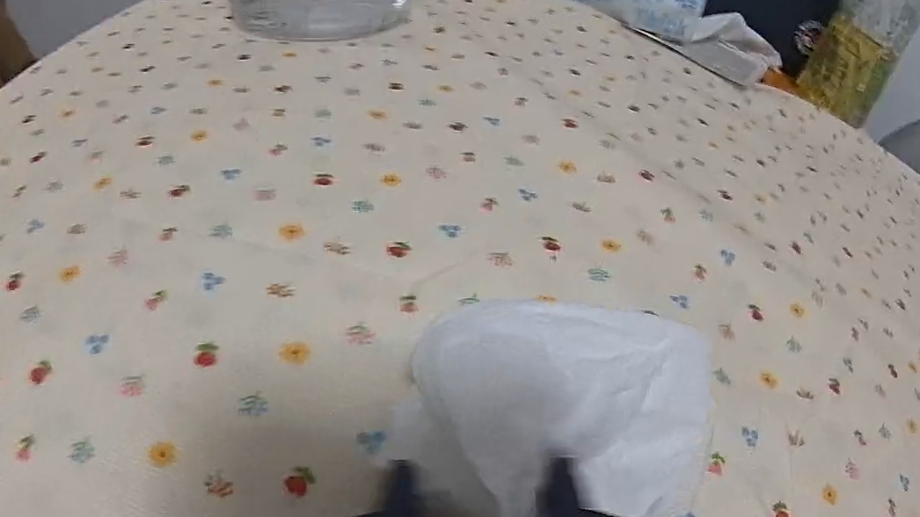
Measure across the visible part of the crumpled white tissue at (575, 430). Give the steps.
True span ≈ 8.3 cm
Opposite edges: (392, 424), (710, 436)
Span in the image = √((710 − 392)² + (436 − 424)²) = 318 px
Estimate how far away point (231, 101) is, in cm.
21.7
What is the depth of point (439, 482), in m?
0.112
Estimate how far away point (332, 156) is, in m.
0.203
